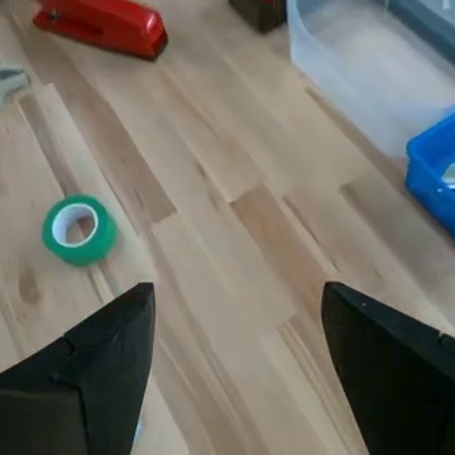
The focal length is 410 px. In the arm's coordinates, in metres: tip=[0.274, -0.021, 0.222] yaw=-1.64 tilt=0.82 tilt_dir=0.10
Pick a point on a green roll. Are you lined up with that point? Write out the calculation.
Green roll: pixel (78, 207)
Where the gripper would land if lowered vertically: (272, 381)
Gap right in the image ≈ -0.168 m
Gap up in the image ≈ 0.151 m
Image right, in the arm's axes = (cos(yaw), sin(yaw)) = (cos(-1.64), sin(-1.64)) = (-0.069, -0.998)
Image up, in the arm's axes = (-sin(yaw), cos(yaw)) = (0.998, -0.069)
Move = gap right * image right + gap up * image up = -0.168 * (-0.069, -0.998) + 0.151 * (0.998, -0.069) = (0.162, 0.157) m
Goal = tip + move = (0.274, -0.021) + (0.162, 0.157) = (0.436, 0.136) m
Distance to move = sqrt(0.162^2 + 0.157^2) = 0.226 m
Lined up (within 0.02 m)? 0.226 >= 0.02, so no
